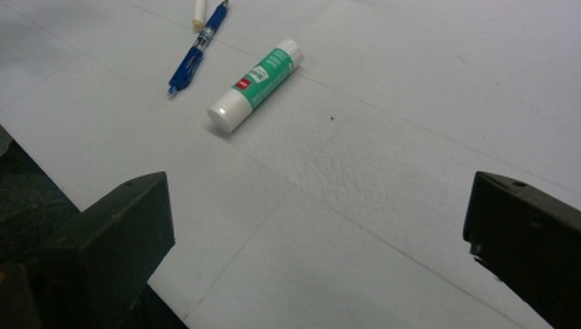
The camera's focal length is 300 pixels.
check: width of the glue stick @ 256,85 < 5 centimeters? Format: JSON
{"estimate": true}
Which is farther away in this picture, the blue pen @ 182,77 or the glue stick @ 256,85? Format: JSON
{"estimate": "blue pen"}
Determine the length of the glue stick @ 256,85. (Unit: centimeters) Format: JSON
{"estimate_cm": 9.7}
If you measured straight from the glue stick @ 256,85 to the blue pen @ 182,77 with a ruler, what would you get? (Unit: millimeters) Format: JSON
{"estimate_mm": 85}
